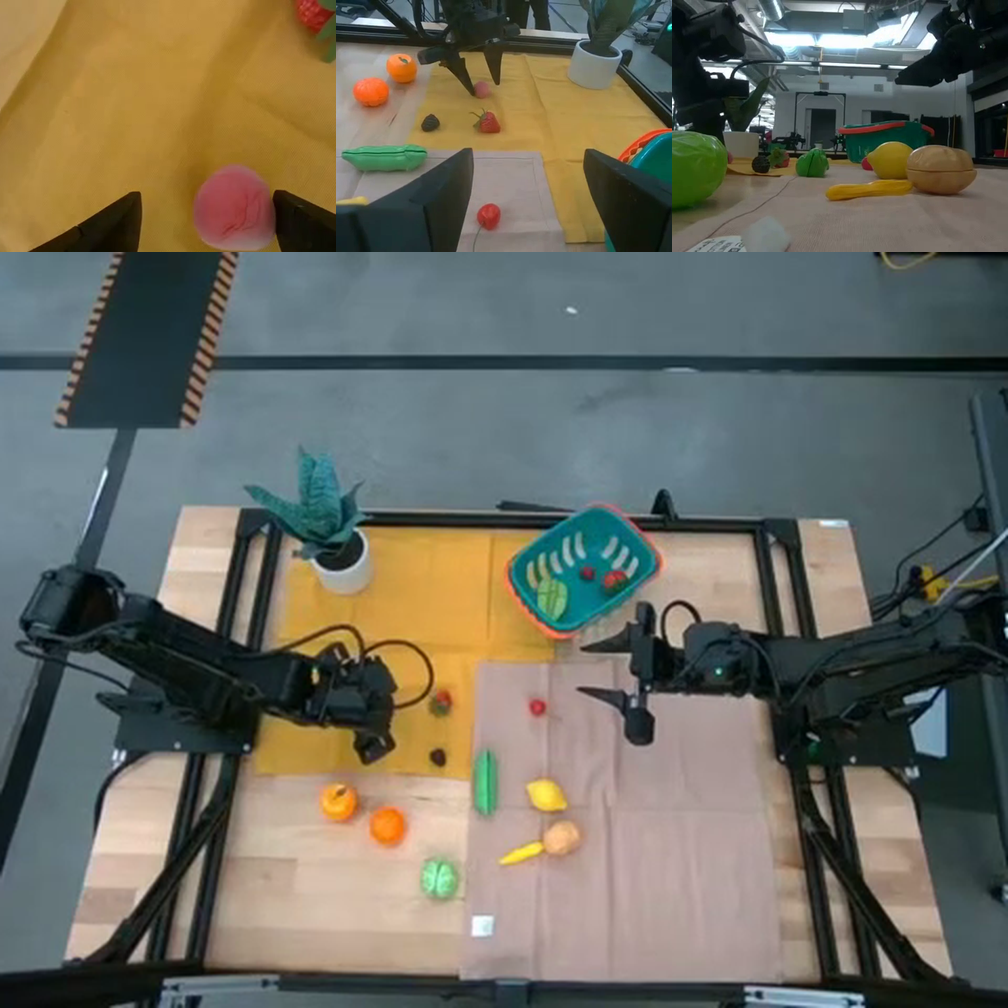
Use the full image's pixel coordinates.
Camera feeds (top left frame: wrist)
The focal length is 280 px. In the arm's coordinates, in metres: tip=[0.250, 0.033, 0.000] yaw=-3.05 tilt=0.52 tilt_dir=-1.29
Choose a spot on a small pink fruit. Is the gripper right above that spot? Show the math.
Small pink fruit: at (234, 208)
Where the gripper would land: (201, 207)
Error right in the image ≈ 0.011 m
Error up in the image ≈ -0.001 m
Image right, in the arm's axes = (cos(yaw), sin(yaw)) = (cos(-3.05), sin(-3.05)) = (-0.996, -0.091)
Image up, in the arm's axes = (-sin(yaw), cos(yaw)) = (0.091, -0.996)
Move = error right × image right + error up × image up = 0.011 × (-0.996, -0.091) + (-0.001) × (0.091, -0.996) = (-0.011, 0.000) m
Goal = tip + move = (0.250, 0.033) + (-0.011, 0.000) = (0.239, 0.033) m
Length of the move = √((-0.011)² + 0.000²) = 0.011 m
Lined up (within 0.02 m)? 0.011 < 0.02, so yes
